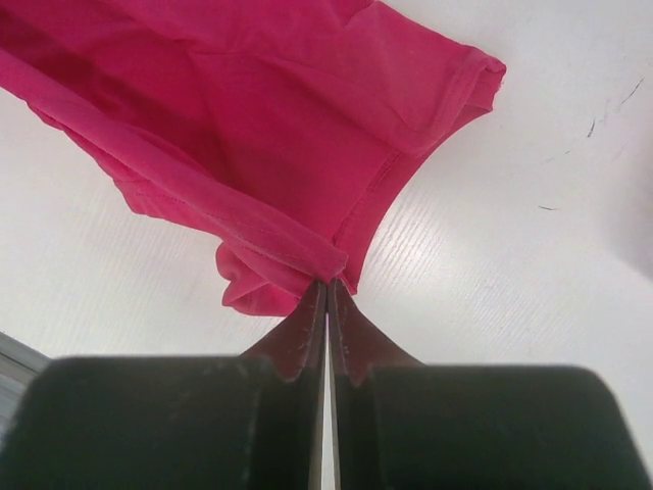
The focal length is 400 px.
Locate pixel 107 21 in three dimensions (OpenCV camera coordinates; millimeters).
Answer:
(-172, -170, 305)

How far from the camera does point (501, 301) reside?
13.70 inches

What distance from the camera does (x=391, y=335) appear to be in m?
0.353

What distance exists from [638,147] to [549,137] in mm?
79

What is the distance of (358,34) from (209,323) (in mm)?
262

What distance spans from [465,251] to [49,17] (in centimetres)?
37.8

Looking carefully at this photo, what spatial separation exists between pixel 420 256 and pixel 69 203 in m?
0.301

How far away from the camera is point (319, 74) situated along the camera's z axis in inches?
11.96

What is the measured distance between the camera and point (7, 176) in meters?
0.331

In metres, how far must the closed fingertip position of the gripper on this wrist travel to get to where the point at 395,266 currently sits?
0.201

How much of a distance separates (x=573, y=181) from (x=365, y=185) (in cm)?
17.4

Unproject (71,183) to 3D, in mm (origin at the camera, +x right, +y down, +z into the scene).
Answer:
(-218, -51, 333)

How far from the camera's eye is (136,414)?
0.032m

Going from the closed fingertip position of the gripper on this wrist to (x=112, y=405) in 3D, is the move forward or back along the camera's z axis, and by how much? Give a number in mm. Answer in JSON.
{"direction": "back", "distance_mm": 117}

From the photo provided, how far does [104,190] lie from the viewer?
1.096ft

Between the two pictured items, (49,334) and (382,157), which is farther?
(49,334)

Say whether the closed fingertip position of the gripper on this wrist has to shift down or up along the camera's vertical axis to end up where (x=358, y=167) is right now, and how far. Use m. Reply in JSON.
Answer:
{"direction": "up", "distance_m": 0.078}

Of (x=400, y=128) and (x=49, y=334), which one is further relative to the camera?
(x=49, y=334)

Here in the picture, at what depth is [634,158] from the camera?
0.333m

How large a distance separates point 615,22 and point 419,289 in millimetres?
261

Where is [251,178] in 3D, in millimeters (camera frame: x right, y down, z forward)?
(-64, -53, 321)

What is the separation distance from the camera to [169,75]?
0.311m

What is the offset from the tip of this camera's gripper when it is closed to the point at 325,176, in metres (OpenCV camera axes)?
(-0.003, -0.072, 0.169)

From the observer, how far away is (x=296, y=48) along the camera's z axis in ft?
0.994
